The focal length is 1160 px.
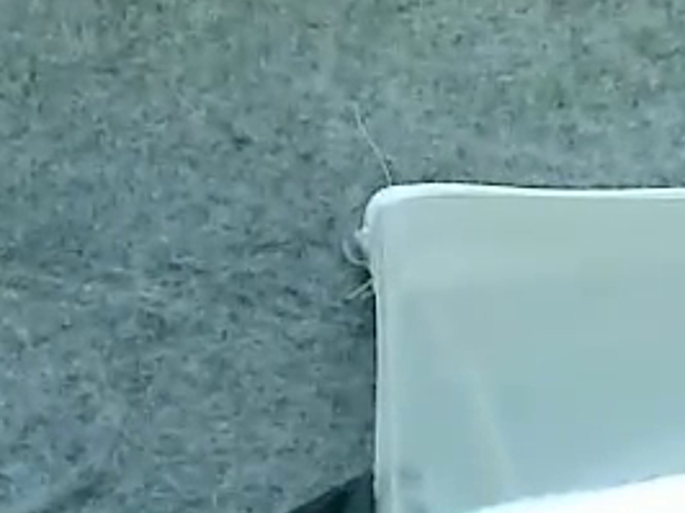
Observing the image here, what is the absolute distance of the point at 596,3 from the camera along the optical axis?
299 mm

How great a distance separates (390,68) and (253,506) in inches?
4.60

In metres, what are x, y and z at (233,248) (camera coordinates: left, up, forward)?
(0.028, 0.002, 0.300)

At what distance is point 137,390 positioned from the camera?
298mm

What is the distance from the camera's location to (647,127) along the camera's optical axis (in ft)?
0.96

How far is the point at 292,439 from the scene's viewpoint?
293 millimetres

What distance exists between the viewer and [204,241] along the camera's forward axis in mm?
301

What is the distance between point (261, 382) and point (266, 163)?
56 millimetres

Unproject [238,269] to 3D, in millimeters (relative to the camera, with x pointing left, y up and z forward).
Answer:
(27, -3, 300)

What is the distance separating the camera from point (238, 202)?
0.989 ft

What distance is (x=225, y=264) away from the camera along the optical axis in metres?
0.30

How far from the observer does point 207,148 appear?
304 mm

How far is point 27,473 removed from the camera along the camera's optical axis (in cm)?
29.9

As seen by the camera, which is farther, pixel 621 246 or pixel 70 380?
pixel 70 380

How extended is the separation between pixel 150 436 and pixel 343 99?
9.9 centimetres

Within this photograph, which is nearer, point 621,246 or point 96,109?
point 621,246

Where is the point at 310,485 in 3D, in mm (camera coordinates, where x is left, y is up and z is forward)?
(8, -58, 291)

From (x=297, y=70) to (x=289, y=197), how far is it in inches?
1.28

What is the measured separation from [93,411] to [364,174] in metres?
0.09

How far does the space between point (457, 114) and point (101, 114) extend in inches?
3.60
